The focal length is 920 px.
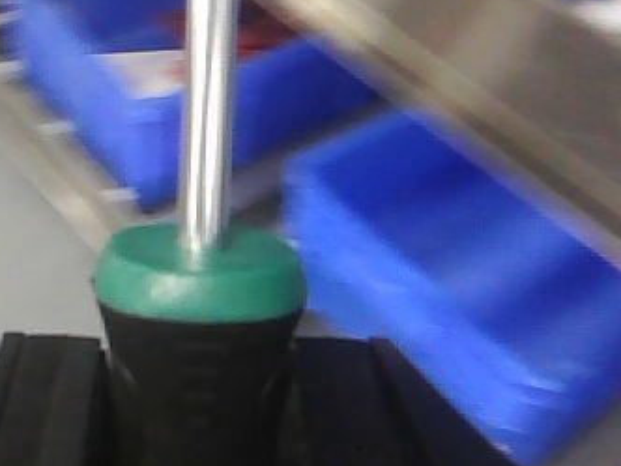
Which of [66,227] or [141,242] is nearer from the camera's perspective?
[141,242]

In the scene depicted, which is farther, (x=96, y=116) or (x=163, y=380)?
(x=96, y=116)

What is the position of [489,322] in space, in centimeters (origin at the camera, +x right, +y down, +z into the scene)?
(17.9, 9.0, 98.4)

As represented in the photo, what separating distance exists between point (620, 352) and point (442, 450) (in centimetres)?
82.6

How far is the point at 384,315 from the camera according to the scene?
893mm

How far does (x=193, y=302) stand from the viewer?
0.103 metres

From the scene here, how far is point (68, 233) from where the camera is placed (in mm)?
1464

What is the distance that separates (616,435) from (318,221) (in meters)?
0.334

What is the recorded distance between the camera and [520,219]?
1071 millimetres

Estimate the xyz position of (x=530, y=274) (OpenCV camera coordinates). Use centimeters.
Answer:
(23.2, 4.2, 103.5)

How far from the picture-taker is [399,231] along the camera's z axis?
1045mm

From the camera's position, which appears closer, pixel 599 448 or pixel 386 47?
pixel 386 47

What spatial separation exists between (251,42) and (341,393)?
1186 millimetres

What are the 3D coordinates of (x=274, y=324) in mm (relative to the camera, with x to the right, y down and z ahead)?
(-4, 10, 106)

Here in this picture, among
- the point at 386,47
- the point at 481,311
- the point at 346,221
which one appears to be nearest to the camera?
the point at 386,47

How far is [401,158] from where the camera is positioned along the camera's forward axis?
1.017m

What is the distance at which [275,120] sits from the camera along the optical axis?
3.440 ft

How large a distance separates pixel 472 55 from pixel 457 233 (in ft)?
1.995

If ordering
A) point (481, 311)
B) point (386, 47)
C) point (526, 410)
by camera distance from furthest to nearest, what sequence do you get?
point (481, 311)
point (526, 410)
point (386, 47)

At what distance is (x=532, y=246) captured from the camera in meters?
1.056

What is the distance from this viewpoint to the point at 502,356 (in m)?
0.818

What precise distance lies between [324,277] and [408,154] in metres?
0.176
